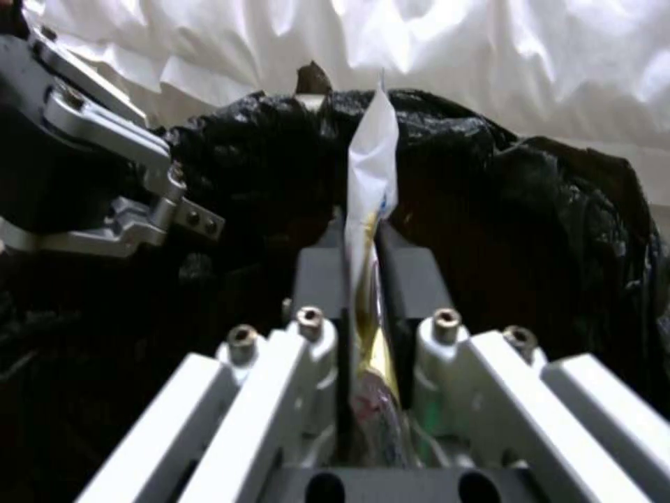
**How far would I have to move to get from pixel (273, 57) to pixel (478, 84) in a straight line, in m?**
Roughly 0.223 meters.

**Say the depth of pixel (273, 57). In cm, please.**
Roughly 38.5 centimeters.

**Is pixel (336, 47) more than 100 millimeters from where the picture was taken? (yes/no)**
Yes.

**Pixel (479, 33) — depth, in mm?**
Roughly 299 millimeters.

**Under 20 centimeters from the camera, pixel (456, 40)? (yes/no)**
No.

